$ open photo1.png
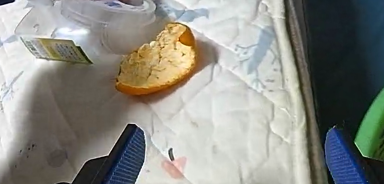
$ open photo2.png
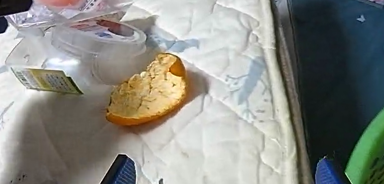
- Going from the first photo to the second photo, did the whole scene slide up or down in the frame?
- Down
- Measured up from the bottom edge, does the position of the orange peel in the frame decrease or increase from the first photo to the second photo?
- Decrease
